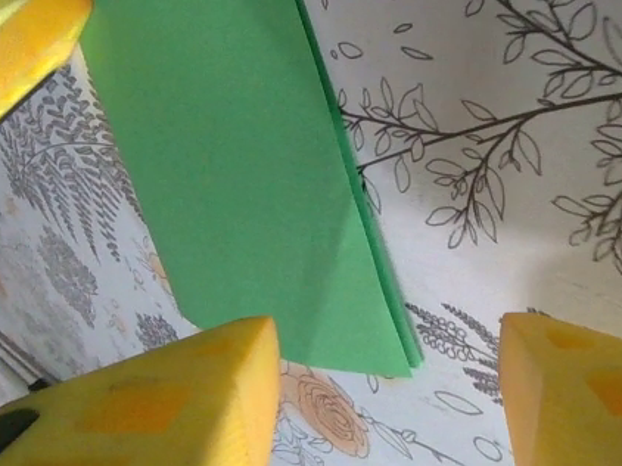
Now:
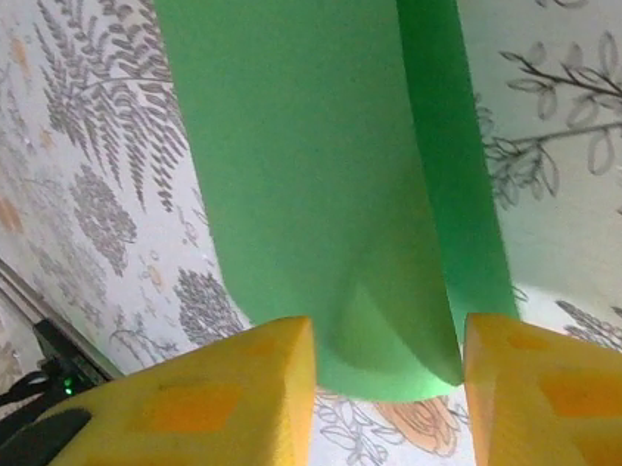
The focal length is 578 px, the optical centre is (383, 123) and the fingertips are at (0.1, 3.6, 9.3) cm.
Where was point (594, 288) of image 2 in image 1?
[427, 289]
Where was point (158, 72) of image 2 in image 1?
[86, 136]
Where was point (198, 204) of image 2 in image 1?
[138, 251]
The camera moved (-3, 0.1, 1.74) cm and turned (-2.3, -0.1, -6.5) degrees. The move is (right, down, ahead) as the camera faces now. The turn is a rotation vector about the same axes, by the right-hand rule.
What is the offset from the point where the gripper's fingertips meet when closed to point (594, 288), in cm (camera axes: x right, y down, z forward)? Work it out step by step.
In image 1: (427, 289)
Lens distortion: small
Corrected for the turn = (427, 289) rotated by (2.3, 0.1, 6.5) degrees = (410, 268)
Disparity in x = 410 - 594 = -184 px
Pixels from centre = 410 - 383 = 27 px
Depth = (focal length * move right - pixels from centre * move ahead) / disparity = (578 * (-3) - 27 * 1.74) / (-184) = (-1734 - 46.98) / (-184) = -1780.98 / (-184) = 9.7 cm
Right of the camera = (x - centre x) * depth / focal length = (594 - 383) * 9.7 / 578 = 3.5 cm
Down from the camera = (y - centre y) * depth / focal length = (288 - 123) * 9.7 / 578 = 2.8 cm
From the fingertips = (right, down, depth) - fingertips = (3.5, 2.8, 9.7) - (0.1, 3.6, 9.3) = (3.4, -0.8, 0.4) cm
Between the fingers? maybe
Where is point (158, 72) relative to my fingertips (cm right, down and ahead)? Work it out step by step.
In image 1: (86, 136)
Lens distortion: small
Corrected for the turn = (86, 136) rotated by (2.3, 0.1, 6.5) degrees = (89, 79)
Disparity in x = 89 - 158 = -69 px
Pixels from centre = 89 - 383 = -294 px
Depth = (focal length * move right - pixels from centre * move ahead) / disparity = (578 * (-3) - (-294) * 1.74) / (-69) = (-1734 - (-511.56)) / (-69) = -1222.44 / (-69) = 17.7 cm
Right of the camera = (x - centre x) * depth / focal length = (158 - 383) * 17.7 / 578 = -6.9 cm
Down from the camera = (y - centre y) * depth / focal length = (72 - 123) * 17.7 / 578 = -1.6 cm
From the fingertips = (right, down, depth) - fingertips = (-6.9, -1.6, 17.7) - (0.1, 3.6, 9.3) = (-7.0, -5.2, 8.4) cm
Between the fingers? no
